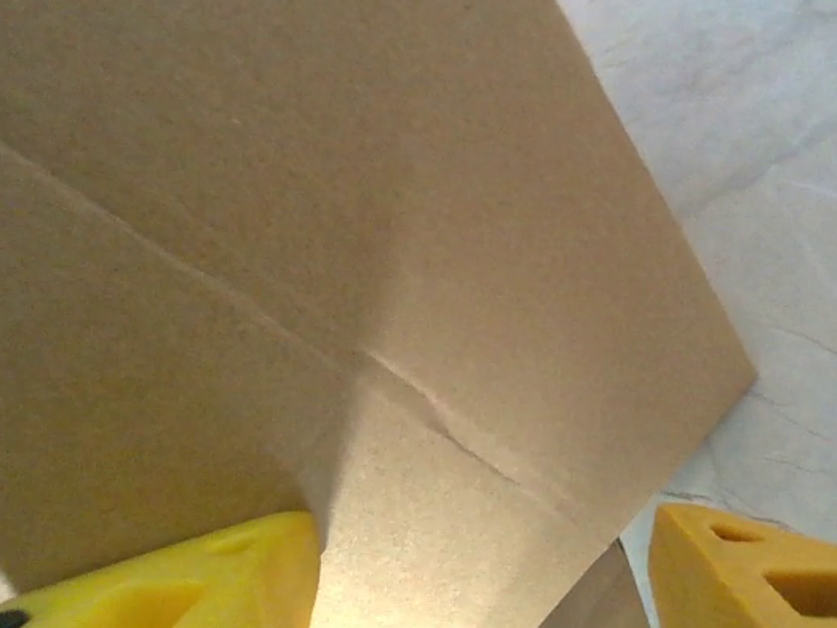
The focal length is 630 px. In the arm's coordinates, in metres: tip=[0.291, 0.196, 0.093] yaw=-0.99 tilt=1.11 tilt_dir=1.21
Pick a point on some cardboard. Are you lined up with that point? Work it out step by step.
Cardboard: at (325, 240)
Going straight down, the gripper lands at: (755, 536)
Offset right in the image ≈ 0.009 m (measured in the arm's xy plane; from this camera angle, the point appears left of the landing spot)
Offset up in the image ≈ 0.036 m
Image right, in the arm's axes = (cos(yaw), sin(yaw)) = (cos(-0.99), sin(-0.99)) = (0.549, -0.836)
Image up, in the arm's axes = (-sin(yaw), cos(yaw)) = (0.836, 0.549)
Move = offset right * image right + offset up * image up = 0.009 * (0.549, -0.836) + 0.036 * (0.836, 0.549) = (0.035, 0.012) m
New position = tip + move = (0.291, 0.196) + (0.035, 0.012) = (0.326, 0.208) m
Distance to move = sqrt(0.035^2 + 0.012^2) = 0.037 m
Lined up (within 0.02 m)? 0.037 >= 0.02, so no
